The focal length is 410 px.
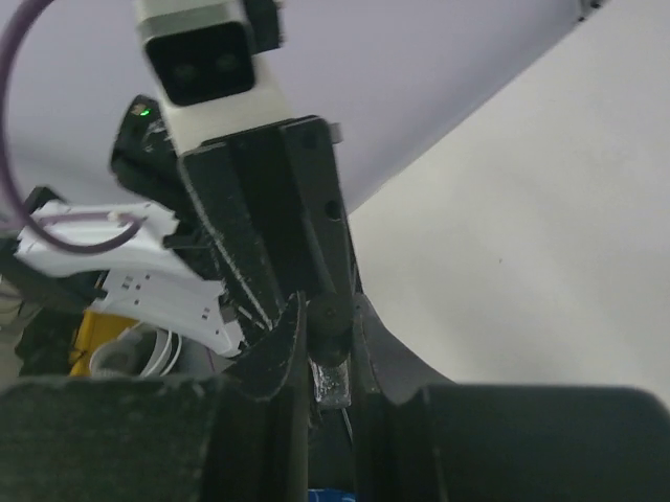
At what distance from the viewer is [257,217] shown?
176 millimetres

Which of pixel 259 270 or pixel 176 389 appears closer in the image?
pixel 176 389

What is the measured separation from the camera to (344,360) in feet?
0.438

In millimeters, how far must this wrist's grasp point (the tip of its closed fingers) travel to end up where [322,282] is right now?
24

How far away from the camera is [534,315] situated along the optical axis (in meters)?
0.493

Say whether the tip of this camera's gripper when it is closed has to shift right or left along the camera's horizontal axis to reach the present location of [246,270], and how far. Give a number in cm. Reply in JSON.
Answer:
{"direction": "left", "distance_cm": 3.6}

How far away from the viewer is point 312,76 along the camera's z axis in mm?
689

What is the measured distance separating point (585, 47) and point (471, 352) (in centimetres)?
52.7

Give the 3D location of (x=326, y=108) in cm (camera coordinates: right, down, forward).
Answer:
(-1.8, -26.7, 73.2)

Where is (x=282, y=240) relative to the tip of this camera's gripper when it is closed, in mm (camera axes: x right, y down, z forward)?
(-22, -25, 27)

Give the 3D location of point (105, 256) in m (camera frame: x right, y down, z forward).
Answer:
(-0.218, 0.000, 0.383)

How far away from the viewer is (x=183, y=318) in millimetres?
518

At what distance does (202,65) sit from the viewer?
0.171m

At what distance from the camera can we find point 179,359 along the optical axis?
2.982 ft

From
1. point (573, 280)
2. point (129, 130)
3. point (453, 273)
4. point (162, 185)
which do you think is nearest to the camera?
point (129, 130)

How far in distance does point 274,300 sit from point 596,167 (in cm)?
54.2

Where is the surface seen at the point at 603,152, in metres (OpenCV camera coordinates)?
(0.358, -0.140, 0.542)

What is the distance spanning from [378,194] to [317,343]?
27.00 inches

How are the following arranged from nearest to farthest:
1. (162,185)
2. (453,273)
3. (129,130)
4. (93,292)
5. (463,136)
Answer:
(129,130)
(162,185)
(93,292)
(453,273)
(463,136)

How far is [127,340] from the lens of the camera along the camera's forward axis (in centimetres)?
95.0

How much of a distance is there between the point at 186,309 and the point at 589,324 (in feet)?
1.572

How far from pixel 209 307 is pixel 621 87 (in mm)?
652

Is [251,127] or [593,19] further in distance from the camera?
[593,19]

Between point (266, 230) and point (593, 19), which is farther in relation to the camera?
point (593, 19)

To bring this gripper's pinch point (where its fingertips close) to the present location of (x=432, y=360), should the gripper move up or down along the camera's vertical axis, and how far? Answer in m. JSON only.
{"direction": "down", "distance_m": 0.122}

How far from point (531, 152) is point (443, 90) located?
238 mm

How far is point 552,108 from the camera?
0.630 metres
